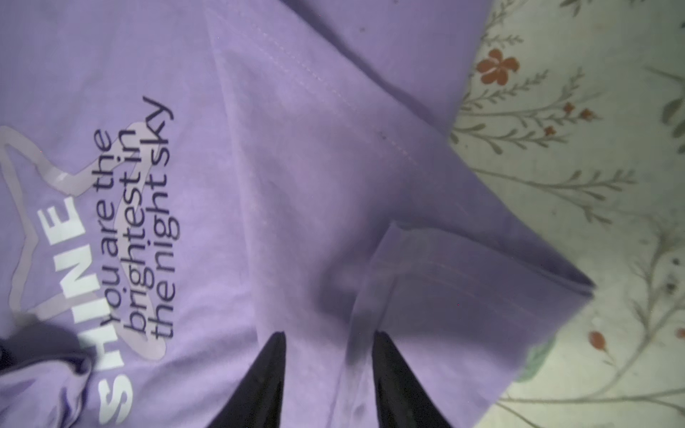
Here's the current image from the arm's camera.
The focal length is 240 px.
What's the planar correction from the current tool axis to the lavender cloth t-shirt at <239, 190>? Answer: 4 cm to the left and 4 cm up
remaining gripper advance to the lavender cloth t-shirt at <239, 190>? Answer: 5 cm
